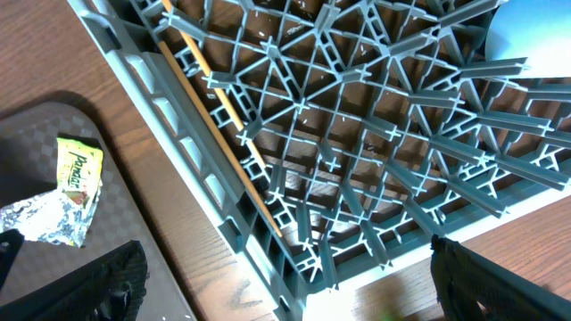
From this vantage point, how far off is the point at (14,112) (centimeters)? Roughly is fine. 33 cm
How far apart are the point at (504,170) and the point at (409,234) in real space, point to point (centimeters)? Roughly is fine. 12 cm
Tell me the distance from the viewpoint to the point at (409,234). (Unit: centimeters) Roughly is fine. 34 cm
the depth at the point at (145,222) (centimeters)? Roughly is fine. 36 cm
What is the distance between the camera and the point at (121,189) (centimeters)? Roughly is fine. 34 cm
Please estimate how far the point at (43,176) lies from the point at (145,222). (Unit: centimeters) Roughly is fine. 13 cm
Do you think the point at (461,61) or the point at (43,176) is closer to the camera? the point at (461,61)
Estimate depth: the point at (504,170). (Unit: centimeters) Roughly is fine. 31 cm
